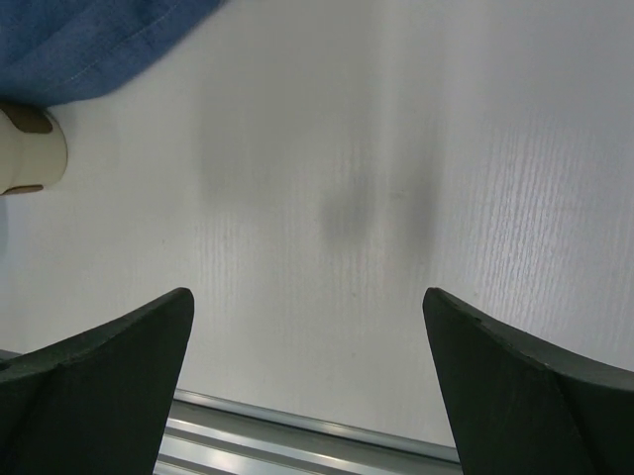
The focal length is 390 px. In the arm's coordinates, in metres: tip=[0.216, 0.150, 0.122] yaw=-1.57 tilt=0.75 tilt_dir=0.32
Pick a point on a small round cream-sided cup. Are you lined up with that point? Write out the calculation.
Small round cream-sided cup: at (28, 148)
Going straight down, the gripper lands at: (356, 244)
Error right in the image ≈ -0.231 m
Error up in the image ≈ 0.060 m
Image right, in the arm's axes = (cos(yaw), sin(yaw)) = (cos(-1.57), sin(-1.57)) = (0.001, -1.000)
Image up, in the arm's axes = (-sin(yaw), cos(yaw)) = (1.000, 0.001)
Move = error right × image right + error up × image up = -0.231 × (0.001, -1.000) + 0.060 × (1.000, 0.001) = (0.060, 0.231) m
Target = tip + move = (0.216, 0.150) + (0.060, 0.231) = (0.276, 0.381) m
Distance to move = √(0.060² + 0.231²) = 0.239 m
Lined up (within 0.02 m)? 0.239 ≥ 0.02, so no
